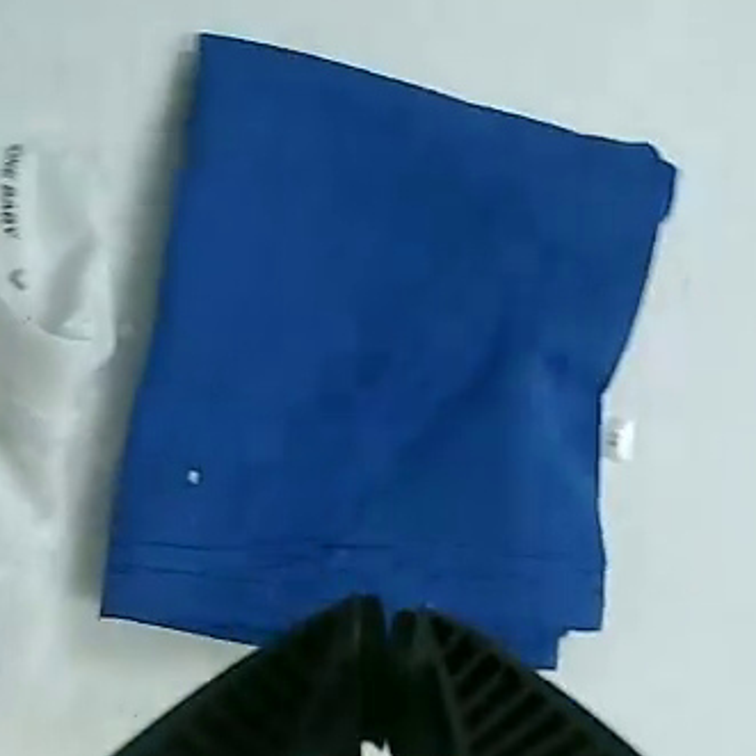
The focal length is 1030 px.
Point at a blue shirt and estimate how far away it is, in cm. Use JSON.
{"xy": [384, 339], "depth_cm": 29.0}
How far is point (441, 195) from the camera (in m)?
0.296
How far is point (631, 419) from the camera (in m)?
0.335
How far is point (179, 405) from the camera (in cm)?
27.3
